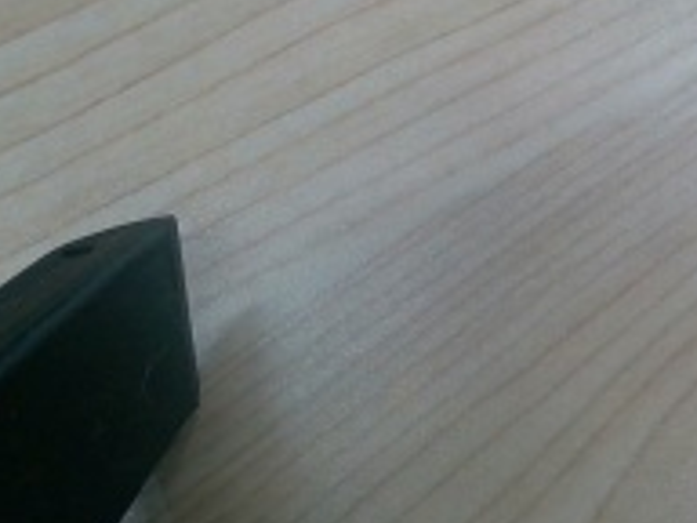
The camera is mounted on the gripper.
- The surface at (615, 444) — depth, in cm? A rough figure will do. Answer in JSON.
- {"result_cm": 10}
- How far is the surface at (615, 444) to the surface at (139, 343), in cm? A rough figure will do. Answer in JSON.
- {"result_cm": 6}
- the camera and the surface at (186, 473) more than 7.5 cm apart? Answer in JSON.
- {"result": true}
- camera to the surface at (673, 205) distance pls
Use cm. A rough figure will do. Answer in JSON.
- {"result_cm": 11}
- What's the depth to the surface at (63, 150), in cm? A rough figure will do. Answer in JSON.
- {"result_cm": 13}
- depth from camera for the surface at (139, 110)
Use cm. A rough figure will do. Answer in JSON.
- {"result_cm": 13}
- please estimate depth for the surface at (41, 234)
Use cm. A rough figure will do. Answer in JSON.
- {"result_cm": 12}
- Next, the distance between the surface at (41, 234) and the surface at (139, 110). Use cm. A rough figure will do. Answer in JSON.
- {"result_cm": 2}
